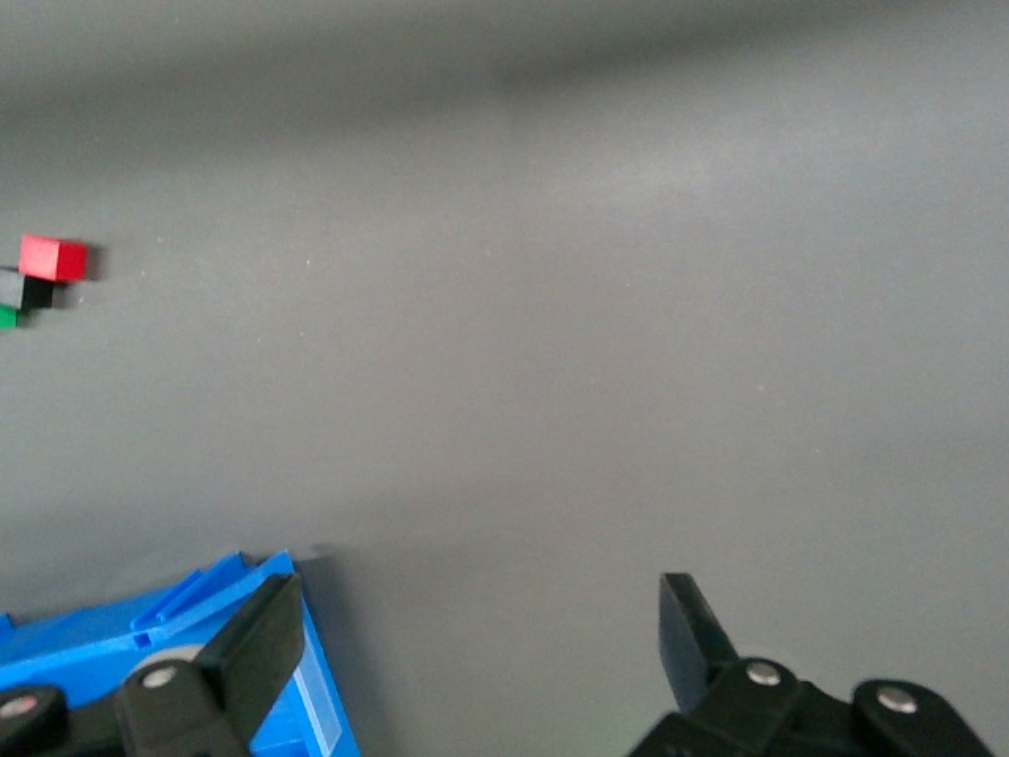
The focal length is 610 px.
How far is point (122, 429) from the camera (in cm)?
62.5
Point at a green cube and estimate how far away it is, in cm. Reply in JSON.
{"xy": [8, 316], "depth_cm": 59.3}
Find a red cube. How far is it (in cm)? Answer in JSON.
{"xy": [48, 259], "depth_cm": 56.7}
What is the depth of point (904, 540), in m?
0.618
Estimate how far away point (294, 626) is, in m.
0.147
